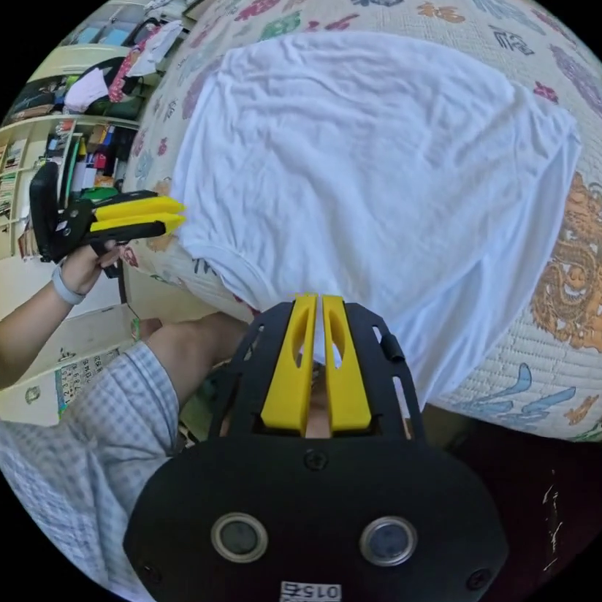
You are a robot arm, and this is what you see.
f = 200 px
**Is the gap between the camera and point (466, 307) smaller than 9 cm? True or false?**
false

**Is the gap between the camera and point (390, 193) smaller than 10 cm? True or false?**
false

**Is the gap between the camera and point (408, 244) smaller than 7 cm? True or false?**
false

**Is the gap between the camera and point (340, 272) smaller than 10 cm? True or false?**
false

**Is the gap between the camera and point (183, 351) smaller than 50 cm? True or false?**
true

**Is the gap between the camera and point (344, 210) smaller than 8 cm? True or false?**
false

